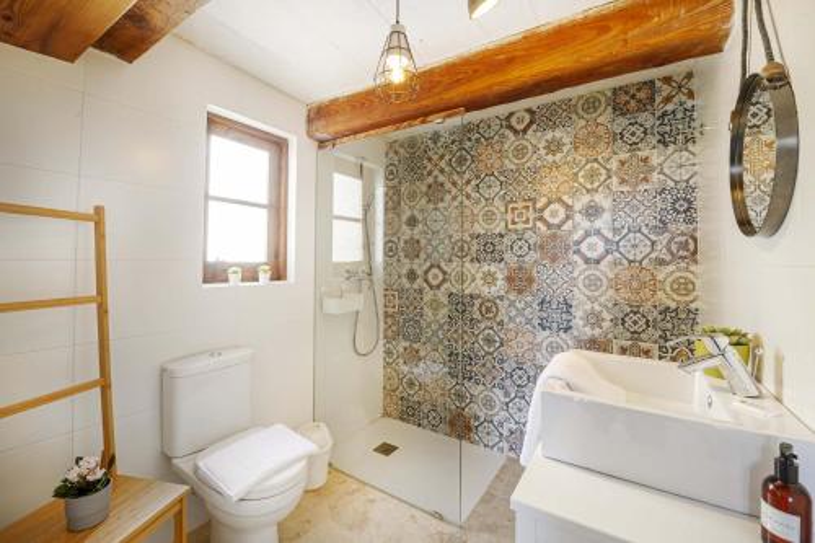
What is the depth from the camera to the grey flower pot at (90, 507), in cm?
107.7
